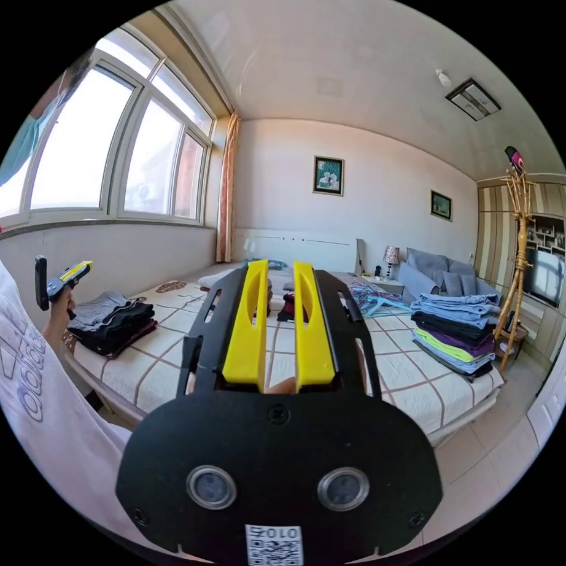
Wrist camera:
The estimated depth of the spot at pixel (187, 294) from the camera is 1.06 m.
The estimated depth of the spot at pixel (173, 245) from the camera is 1.38 m.
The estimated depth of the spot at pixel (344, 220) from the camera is 2.27 m.
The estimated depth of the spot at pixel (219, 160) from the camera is 1.95 m.
